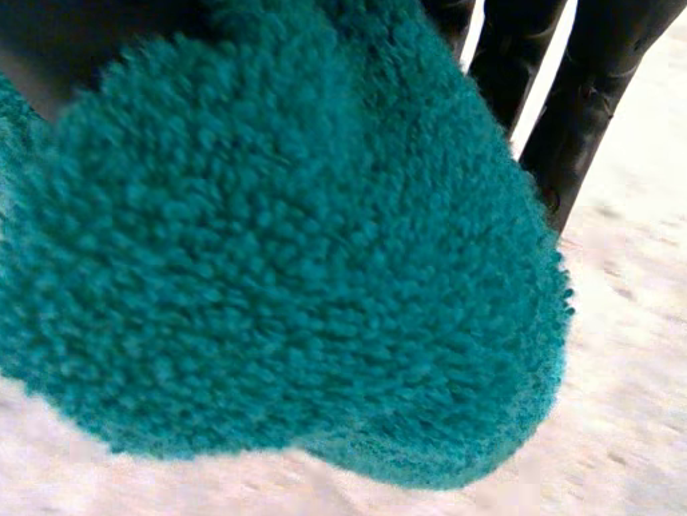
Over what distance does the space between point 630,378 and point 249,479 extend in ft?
1.09

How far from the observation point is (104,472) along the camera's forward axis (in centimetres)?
45.8

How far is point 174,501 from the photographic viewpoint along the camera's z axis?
0.45 metres

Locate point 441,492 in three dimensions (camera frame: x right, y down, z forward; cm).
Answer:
(8.0, 19.0, 42.8)

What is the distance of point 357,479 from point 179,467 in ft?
0.49

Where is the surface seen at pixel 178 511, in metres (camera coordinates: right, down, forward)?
(-0.136, 0.209, 0.442)

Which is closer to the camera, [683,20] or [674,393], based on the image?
[674,393]

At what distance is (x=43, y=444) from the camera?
1.541ft

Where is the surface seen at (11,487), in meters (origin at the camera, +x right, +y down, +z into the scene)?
(-0.282, 0.195, 0.461)

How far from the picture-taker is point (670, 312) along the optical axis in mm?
456

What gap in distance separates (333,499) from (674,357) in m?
0.31

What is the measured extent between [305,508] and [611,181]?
409mm

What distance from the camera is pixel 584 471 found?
0.42 m

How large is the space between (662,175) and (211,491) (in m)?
0.51

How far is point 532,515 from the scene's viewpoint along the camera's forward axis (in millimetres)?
416

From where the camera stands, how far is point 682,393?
1.422 ft

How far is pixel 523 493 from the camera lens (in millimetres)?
421

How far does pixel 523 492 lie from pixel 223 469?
0.809 feet

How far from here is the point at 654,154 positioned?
1.661ft
